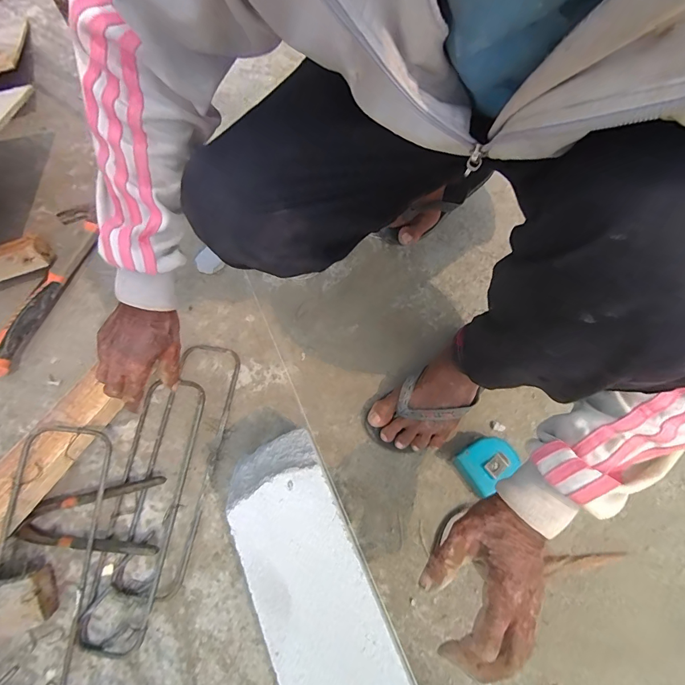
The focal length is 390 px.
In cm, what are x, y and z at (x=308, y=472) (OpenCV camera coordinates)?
(-3.3, 12.5, 37.7)

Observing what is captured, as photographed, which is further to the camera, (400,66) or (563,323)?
(563,323)

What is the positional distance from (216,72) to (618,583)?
0.767 m

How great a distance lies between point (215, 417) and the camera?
58.5 cm

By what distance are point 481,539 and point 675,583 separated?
391mm

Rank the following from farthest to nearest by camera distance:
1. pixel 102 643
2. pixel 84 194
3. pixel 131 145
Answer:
pixel 84 194
pixel 102 643
pixel 131 145

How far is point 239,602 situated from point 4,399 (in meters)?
0.461

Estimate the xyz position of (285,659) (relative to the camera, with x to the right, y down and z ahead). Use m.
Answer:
(-0.047, 0.263, 0.325)

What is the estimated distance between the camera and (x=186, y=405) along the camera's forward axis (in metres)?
0.591

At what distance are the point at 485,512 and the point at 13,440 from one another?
25.69 inches

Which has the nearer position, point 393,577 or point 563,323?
point 563,323

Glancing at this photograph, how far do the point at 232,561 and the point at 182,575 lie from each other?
6.7 cm

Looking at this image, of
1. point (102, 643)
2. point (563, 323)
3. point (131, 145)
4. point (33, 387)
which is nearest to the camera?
point (563, 323)

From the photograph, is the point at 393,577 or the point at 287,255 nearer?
the point at 287,255

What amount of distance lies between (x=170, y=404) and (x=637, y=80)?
61.0cm

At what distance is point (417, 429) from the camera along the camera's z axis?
55.7 cm

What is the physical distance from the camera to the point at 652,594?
517 millimetres

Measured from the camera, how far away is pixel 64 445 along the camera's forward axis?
1.676 feet

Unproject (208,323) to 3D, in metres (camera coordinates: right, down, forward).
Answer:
(-0.222, -0.032, 0.646)

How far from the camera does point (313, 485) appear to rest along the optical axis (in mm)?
373

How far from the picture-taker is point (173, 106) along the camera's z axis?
363 millimetres

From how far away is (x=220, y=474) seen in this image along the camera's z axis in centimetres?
55.9

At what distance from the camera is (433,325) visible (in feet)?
2.122
